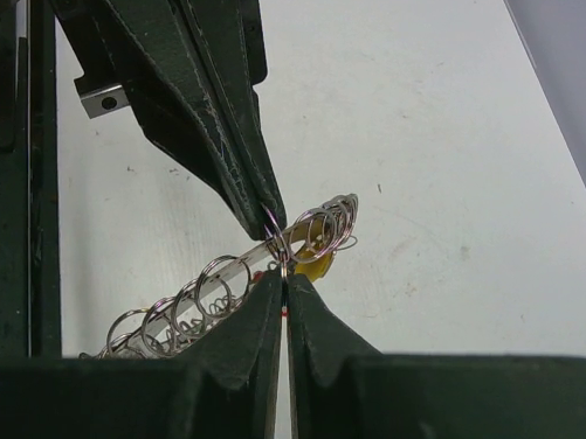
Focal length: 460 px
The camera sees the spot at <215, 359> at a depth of 79 mm.
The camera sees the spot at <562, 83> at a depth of 732 mm.
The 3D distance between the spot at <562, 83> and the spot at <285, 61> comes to 464 mm.
